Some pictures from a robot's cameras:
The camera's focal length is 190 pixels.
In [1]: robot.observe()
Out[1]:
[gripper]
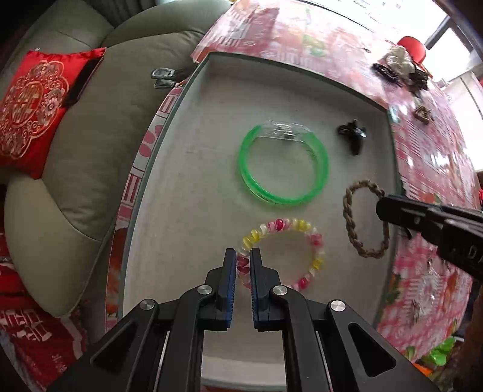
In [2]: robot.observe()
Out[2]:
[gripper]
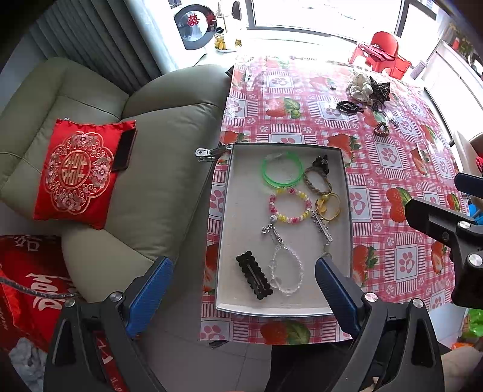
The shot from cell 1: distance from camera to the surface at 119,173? approx. 11.4 inches
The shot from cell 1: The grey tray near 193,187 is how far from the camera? approx. 5.9 inches
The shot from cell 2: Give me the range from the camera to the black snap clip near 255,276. approx. 11.2 inches
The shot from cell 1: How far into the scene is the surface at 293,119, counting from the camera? approx. 6.5 inches
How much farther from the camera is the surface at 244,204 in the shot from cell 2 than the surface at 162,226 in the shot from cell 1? 7.4 inches
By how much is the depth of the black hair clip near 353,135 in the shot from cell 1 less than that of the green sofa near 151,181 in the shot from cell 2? 12.9 inches
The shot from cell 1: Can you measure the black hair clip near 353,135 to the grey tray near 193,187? approx. 6.5 inches
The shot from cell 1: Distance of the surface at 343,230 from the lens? approx. 5.9 inches
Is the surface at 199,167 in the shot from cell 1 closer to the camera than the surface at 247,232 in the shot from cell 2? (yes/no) yes
